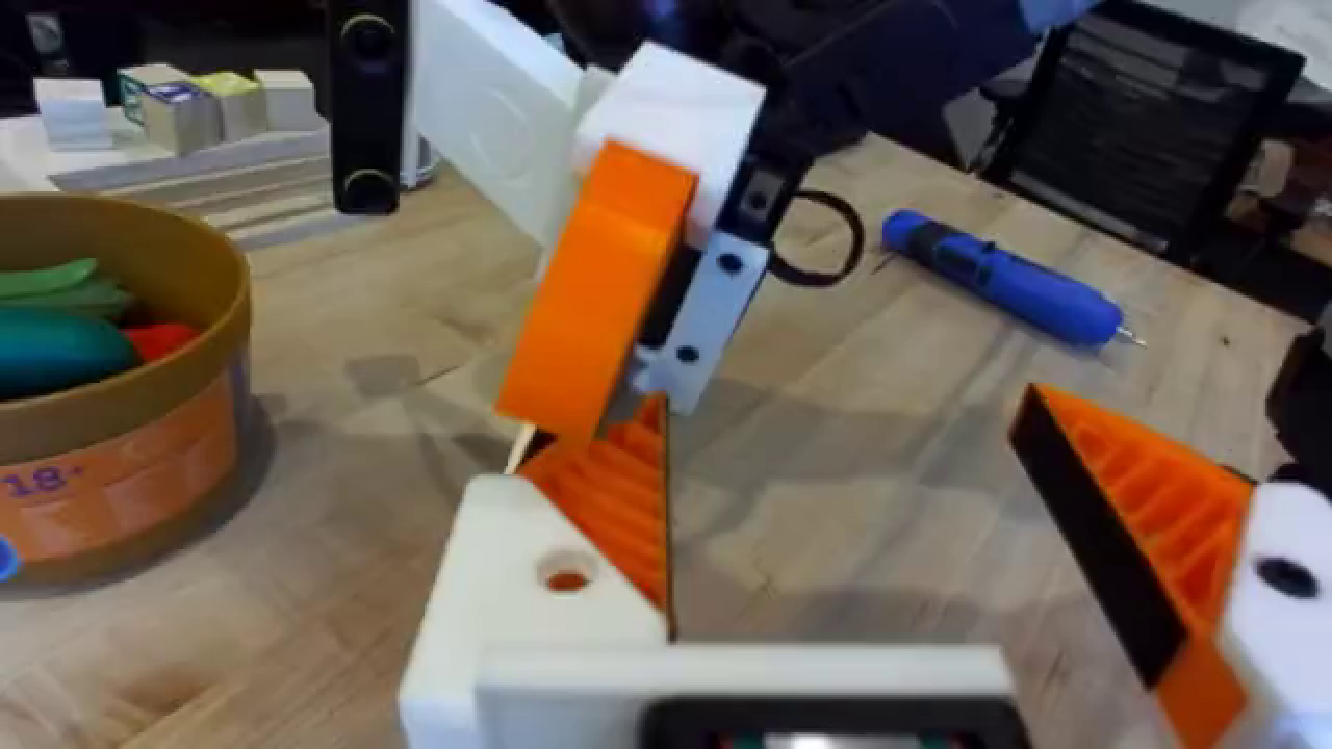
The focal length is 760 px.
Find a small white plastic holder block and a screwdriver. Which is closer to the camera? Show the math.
Small white plastic holder block: at (71, 105), depth ≈ 41.3 cm
Screwdriver: at (1052, 300), depth ≈ 59.8 cm
Depths: 41.3 < 59.8
Answer: small white plastic holder block
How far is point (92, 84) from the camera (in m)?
0.431
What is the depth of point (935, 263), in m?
0.654
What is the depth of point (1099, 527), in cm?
13.4
